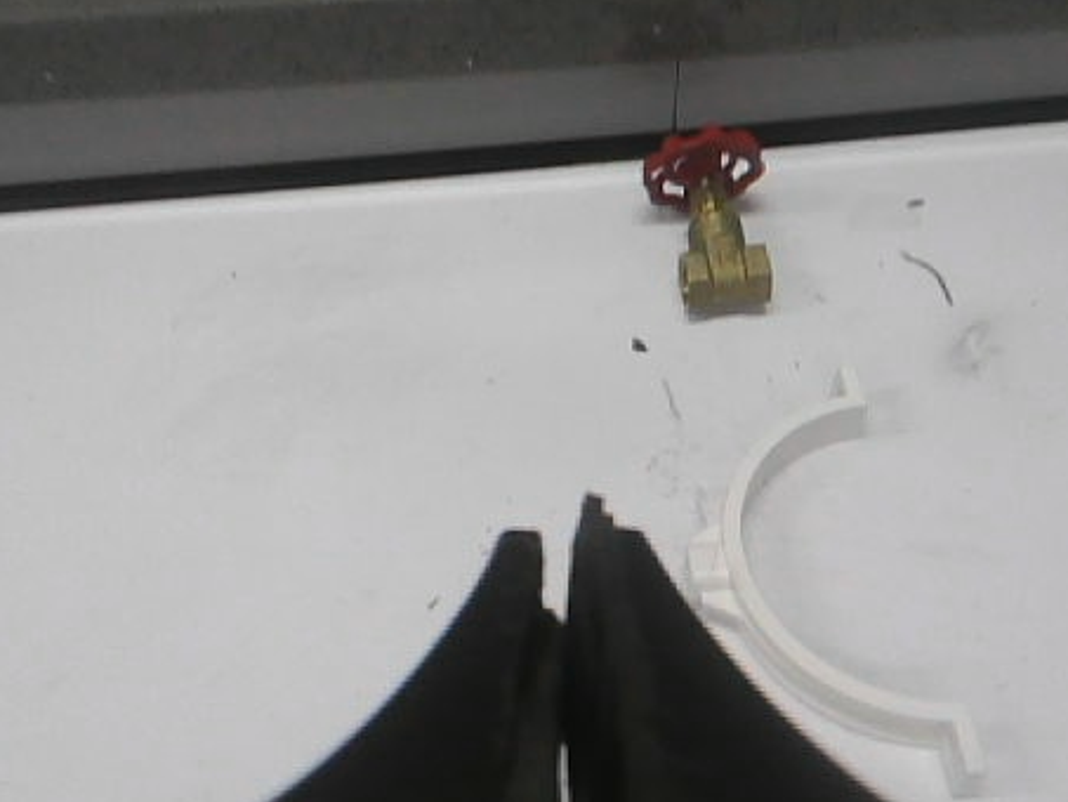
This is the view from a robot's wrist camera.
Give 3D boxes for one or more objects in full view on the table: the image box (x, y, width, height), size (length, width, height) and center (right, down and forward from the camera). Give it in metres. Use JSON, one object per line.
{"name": "white plastic semicircular ring", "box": [688, 366, 297, 429], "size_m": [0.138, 0.071, 0.017], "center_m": [0.088, 0.057, 0.373]}
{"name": "brass valve with red handle", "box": [644, 125, 129, 189], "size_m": [0.086, 0.050, 0.042], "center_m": [0.072, -0.079, 0.466]}

